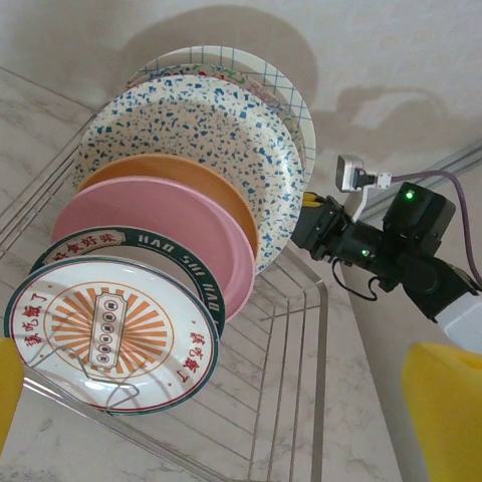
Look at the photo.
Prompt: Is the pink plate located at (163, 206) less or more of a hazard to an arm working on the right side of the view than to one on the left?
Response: Less

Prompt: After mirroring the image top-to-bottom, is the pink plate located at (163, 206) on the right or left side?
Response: Left

